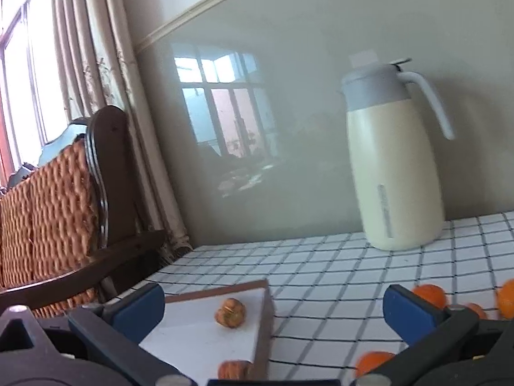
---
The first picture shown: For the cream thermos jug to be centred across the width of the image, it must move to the left.
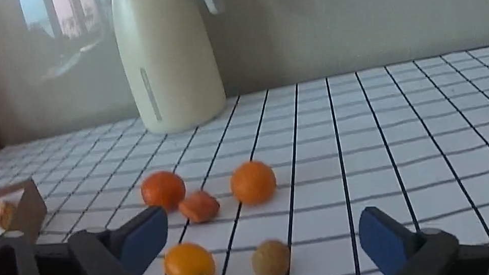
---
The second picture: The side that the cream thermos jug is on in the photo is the left.
